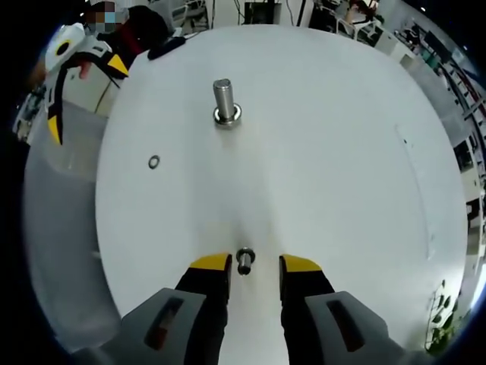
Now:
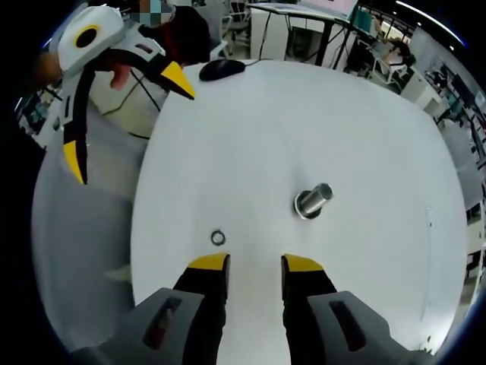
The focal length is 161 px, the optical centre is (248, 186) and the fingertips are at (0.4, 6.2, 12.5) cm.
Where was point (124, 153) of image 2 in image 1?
[96, 135]
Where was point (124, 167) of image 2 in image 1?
[94, 149]
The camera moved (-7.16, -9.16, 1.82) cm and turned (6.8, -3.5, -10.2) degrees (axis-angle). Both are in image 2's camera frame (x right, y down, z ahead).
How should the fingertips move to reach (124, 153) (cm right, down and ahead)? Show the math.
In image 1: (96, 135)
Lens distortion: too large to triangulate
Estimated depth: about 20.8 cm
Right of the camera: about -21.0 cm
Down from the camera: about -5.4 cm
Offset = (right, down, depth) - fingertips = (-21.0, -5.4, 20.8) - (0.4, 6.2, 12.5) = (-21.4, -11.6, 8.3) cm
Between the fingers? no
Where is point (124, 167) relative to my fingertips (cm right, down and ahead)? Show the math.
In image 1: (94, 149)
Lens distortion: too large to triangulate
Estimated depth: about 21.0 cm
Right of the camera: about -20.9 cm
Down from the camera: about -3.1 cm
Offset = (right, down, depth) - fingertips = (-20.9, -3.1, 21.0) - (0.4, 6.2, 12.5) = (-21.3, -9.3, 8.5) cm
Between the fingers? no
